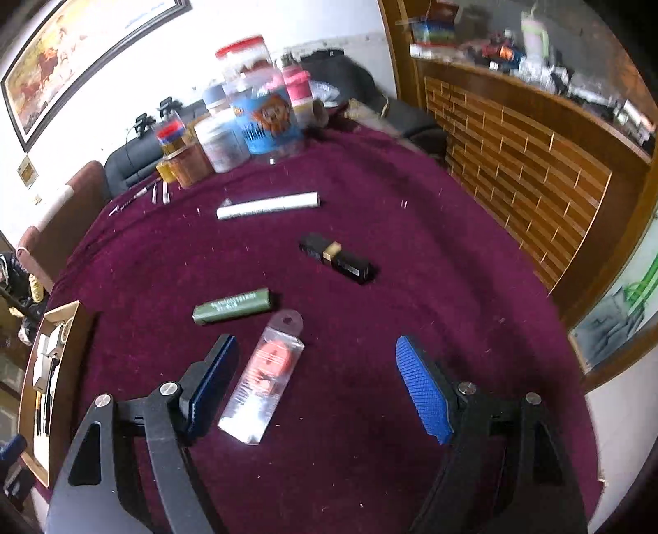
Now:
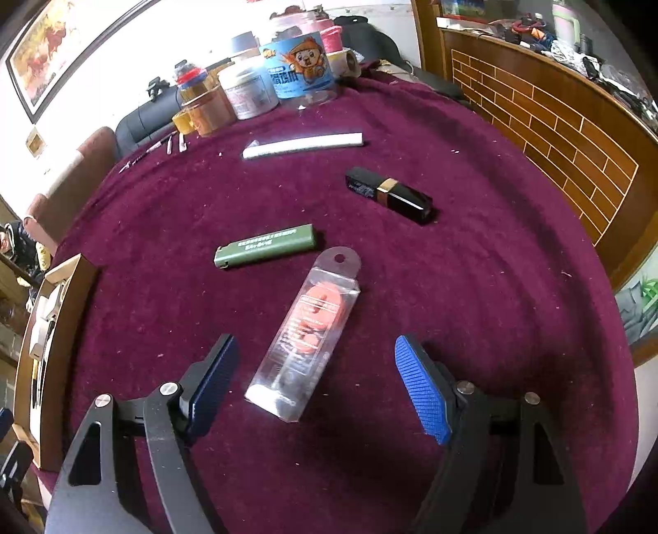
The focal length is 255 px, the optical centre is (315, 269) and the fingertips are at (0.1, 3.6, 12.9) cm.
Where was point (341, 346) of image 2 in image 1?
[288, 389]
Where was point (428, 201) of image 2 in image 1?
[366, 265]
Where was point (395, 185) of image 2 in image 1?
[339, 251]
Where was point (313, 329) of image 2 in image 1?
[265, 377]
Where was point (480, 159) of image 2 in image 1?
[425, 215]
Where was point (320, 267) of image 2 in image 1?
[272, 327]
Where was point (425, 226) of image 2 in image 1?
[364, 286]
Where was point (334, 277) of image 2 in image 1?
[282, 336]
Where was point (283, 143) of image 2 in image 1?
[251, 203]
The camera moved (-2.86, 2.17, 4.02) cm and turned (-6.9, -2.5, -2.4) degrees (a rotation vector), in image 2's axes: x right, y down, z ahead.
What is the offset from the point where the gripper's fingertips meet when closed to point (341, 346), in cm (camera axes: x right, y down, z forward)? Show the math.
Match in image 1: (288, 389)
Lens distortion: too large to triangulate
Depth by eye ≈ 13.8 cm
Right of the camera = (x − centre x) × depth / focal length = (341 − 315) × 13.8 / 255 = 1.4 cm
Down from the camera = (y − centre y) × depth / focal length = (346 − 269) × 13.8 / 255 = 4.2 cm
From the fingertips = (right, down, depth) − fingertips = (1.4, 4.2, 13.8) − (0.1, 3.6, 12.9) = (1.3, 0.6, 0.9) cm
If I closed now, would that point be between the fingertips? maybe
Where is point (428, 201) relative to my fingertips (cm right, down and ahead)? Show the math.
Match in image 1: (366, 265)
Lens distortion: too large to triangulate
Depth by eye ≈ 16.4 cm
Right of the camera ≈ 8.0 cm
Down from the camera ≈ -4.9 cm
From the fingertips = (right, down, depth) − fingertips = (8.0, -4.9, 16.4) − (0.1, 3.6, 12.9) = (7.9, -8.5, 3.5) cm
If I closed now, would that point be between the fingertips? no
